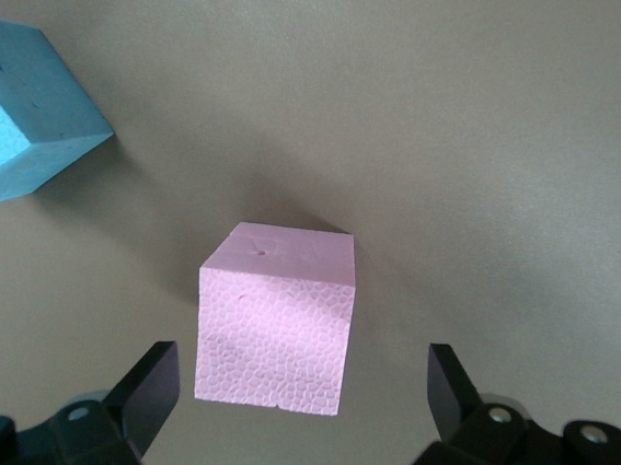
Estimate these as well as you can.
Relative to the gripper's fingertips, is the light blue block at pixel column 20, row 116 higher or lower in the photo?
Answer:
higher
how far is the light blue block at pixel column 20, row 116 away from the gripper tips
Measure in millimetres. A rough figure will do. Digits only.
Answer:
144
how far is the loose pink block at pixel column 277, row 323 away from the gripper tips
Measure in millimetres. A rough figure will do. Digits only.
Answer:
20
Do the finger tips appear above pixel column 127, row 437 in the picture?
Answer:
yes
